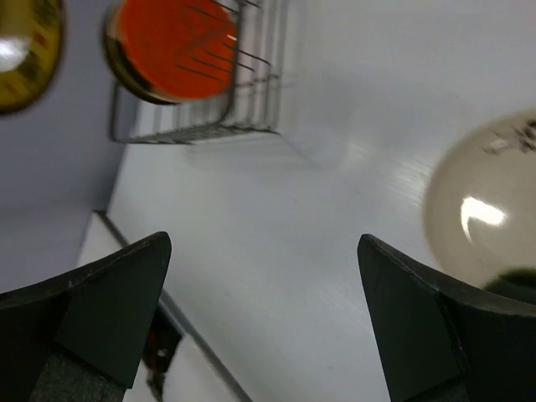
Input: To back the gripper away from the orange plate at (x=177, y=45) along the image's horizontal axis, should it move left or right?
Output: Right.
Input: The gripper stays where it is. In which sideways direction in the picture should the rack at (x=248, y=108) be moved to line up with it?
Output: Right.
